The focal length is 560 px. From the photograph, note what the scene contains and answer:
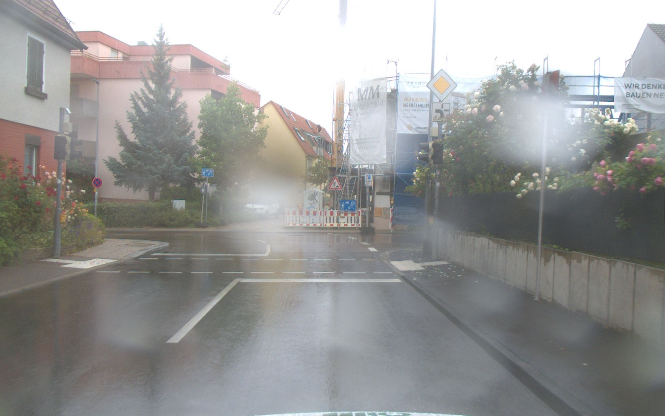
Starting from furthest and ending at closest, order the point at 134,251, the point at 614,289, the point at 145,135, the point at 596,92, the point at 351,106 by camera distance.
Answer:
the point at 145,135
the point at 351,106
the point at 596,92
the point at 134,251
the point at 614,289

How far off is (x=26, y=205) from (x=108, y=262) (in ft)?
7.83

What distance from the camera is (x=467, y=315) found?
738cm

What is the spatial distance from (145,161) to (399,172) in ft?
54.3

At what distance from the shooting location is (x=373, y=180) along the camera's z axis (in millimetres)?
31092

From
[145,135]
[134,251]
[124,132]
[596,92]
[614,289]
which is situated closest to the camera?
[614,289]

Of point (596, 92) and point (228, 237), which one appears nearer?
point (596, 92)

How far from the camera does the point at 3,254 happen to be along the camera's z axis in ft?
39.2

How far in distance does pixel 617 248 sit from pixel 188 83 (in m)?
41.2

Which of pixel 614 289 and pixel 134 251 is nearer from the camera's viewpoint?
pixel 614 289

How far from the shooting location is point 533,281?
878 cm

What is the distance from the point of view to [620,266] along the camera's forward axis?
635 cm

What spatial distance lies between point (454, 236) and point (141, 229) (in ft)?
75.6

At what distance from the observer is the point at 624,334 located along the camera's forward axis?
6133 millimetres

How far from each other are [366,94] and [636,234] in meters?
26.2

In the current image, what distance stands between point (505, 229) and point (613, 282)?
394 cm

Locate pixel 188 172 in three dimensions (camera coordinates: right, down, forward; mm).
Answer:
(-9460, -1918, 35408)

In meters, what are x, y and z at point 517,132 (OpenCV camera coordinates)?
(3.40, -1.30, 10.58)

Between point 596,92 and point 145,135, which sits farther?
point 145,135

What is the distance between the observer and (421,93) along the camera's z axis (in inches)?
1172

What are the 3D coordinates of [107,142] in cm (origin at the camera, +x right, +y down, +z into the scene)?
(-1694, -432, 4106)

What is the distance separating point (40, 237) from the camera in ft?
46.5

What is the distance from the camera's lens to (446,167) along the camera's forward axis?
50.2 feet
